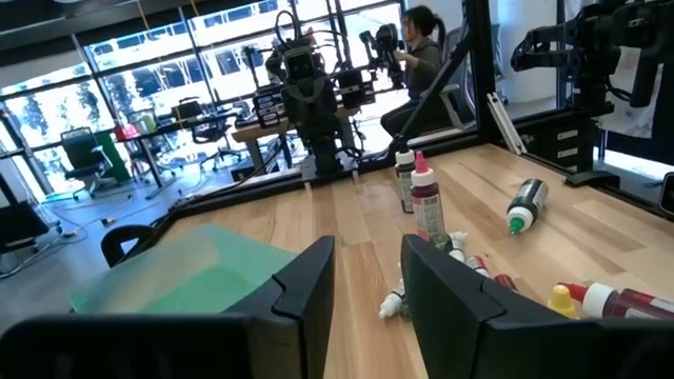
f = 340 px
Prompt: If both were the same real size, which would look bigger in the photo: the placed bottle at <427, 204> or the yellow cap at <562, 303>?
(1) the yellow cap
(2) the placed bottle
Response: 1

Prompt: If depth keying removed only the more distant of the placed bottle at <427, 204> and the yellow cap at <562, 303>, would the yellow cap at <562, 303> disappear from the picture?
(1) yes
(2) no
Response: 2

Prompt: The yellow cap at <562, 303> sits toward which compass direction, west or east, if this photo was taken with the camera level and looking south?
(1) west
(2) east
Response: 1

